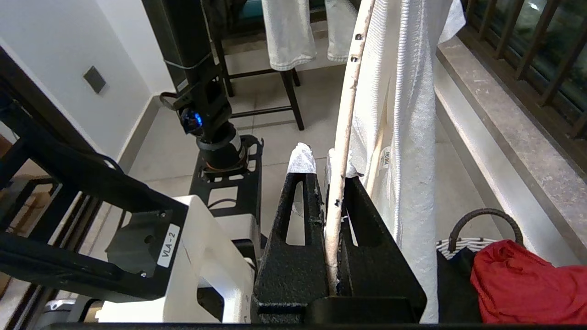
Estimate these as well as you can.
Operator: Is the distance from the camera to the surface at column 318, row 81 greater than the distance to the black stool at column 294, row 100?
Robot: Yes
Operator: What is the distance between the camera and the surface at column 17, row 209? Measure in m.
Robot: 1.212 m
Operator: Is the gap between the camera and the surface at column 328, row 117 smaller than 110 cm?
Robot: No
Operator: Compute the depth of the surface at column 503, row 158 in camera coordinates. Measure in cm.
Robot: 87.2 cm
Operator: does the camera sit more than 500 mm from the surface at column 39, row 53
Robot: Yes
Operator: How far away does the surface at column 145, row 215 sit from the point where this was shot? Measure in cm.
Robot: 28.4 cm
